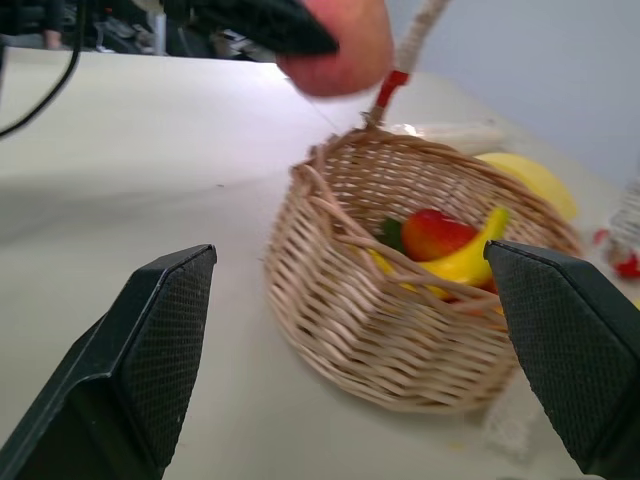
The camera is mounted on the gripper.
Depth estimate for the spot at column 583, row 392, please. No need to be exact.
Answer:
66 mm
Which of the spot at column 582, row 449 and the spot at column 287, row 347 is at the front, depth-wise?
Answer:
The spot at column 582, row 449
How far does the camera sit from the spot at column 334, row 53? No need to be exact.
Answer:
228 mm
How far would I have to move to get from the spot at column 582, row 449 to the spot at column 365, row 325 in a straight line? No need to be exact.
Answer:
133 mm
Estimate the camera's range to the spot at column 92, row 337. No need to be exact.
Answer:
62 mm
